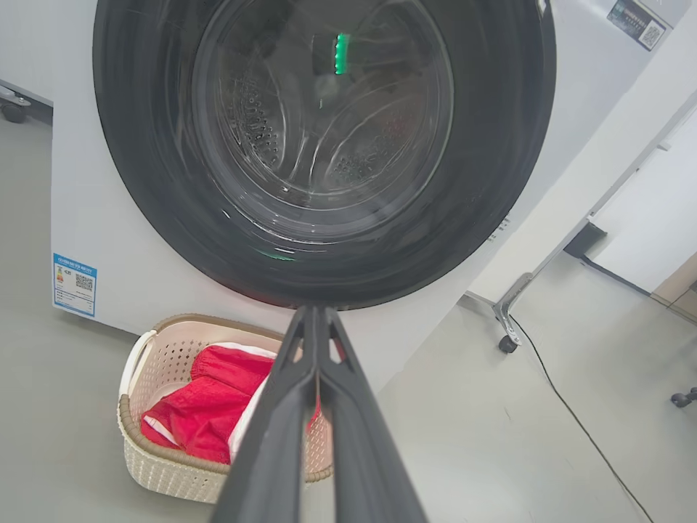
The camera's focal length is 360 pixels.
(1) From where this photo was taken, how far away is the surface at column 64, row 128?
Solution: 331 mm
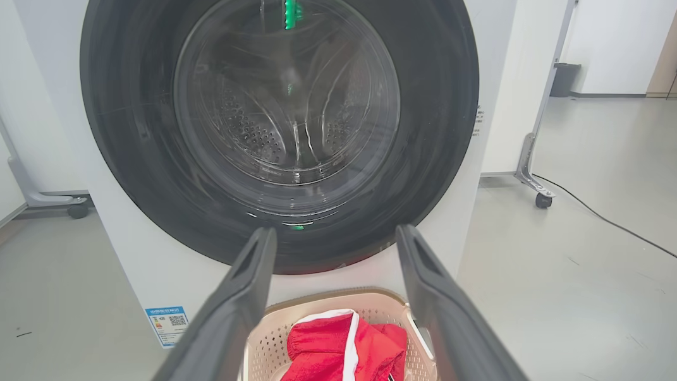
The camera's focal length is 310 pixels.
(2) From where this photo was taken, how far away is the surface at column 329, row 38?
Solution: 337 mm
